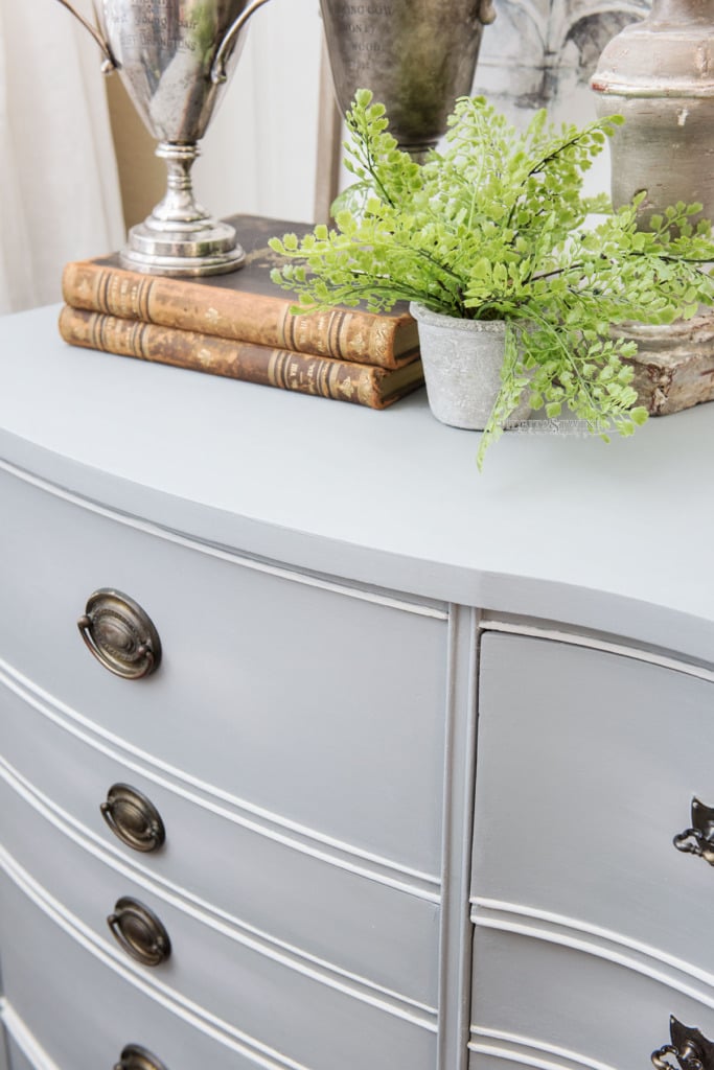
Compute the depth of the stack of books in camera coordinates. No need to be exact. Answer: roughly 1197 millimeters
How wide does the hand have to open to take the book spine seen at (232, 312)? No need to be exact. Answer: roughly 35 millimeters
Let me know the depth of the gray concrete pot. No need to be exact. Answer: roughly 1086 millimeters
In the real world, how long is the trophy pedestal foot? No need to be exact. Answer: roughly 98 millimeters
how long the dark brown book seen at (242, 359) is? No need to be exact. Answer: roughly 278 millimeters
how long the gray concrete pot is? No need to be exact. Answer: roughly 84 millimeters
